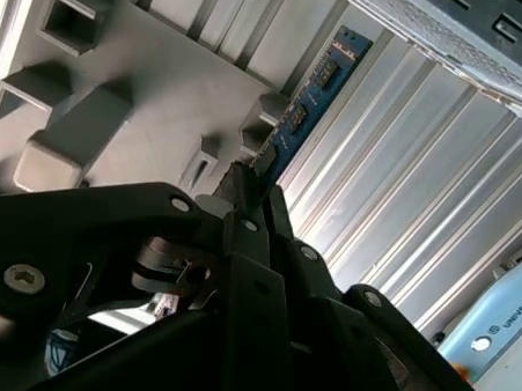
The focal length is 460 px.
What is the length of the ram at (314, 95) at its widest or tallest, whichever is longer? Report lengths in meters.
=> 0.055 meters
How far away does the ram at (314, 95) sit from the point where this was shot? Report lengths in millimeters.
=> 151 millimeters
